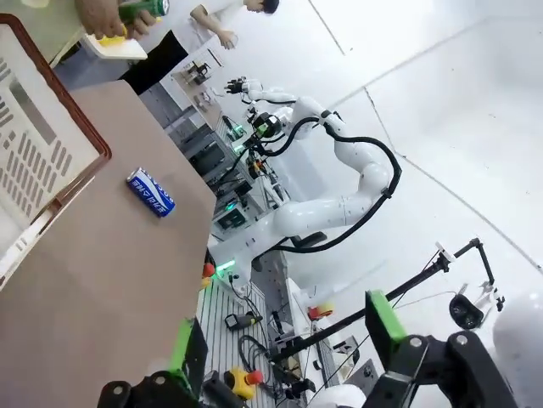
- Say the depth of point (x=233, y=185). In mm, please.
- around 2178 mm
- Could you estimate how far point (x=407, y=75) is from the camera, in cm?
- around 288.8 cm
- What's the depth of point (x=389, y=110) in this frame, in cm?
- around 307.9 cm
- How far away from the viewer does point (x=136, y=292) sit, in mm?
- around 574 mm
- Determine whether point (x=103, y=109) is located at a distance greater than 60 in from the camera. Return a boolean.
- false
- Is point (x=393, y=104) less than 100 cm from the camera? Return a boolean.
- false
